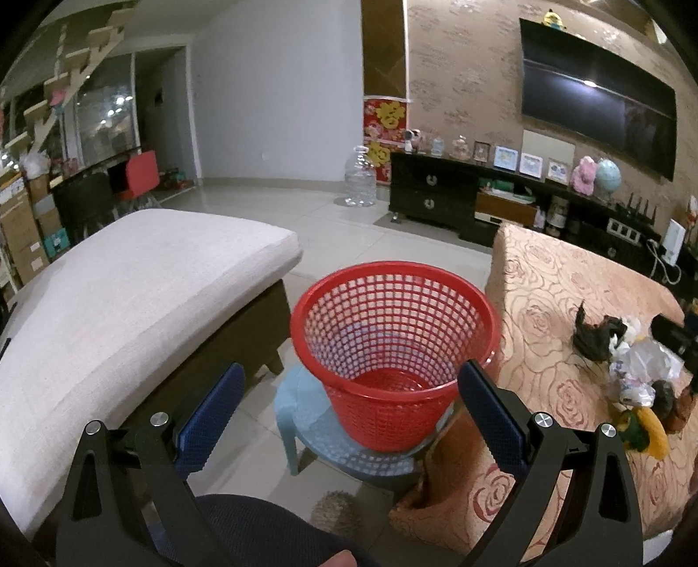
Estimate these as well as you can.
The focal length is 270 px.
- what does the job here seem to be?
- it looks like the small items piled on the patterned cloth are being sorted or put into the red basket.
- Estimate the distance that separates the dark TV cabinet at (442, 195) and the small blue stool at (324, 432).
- 1.372 m.
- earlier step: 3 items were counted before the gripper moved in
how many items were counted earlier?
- 3 items
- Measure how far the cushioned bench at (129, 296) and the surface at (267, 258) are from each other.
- 0.266 m.
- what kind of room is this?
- a living room
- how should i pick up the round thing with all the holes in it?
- grip it by its rim and lift it straight up so it doesn't tip.
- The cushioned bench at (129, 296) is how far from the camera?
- 0.344 m.
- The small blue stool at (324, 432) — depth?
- 0.333 m.
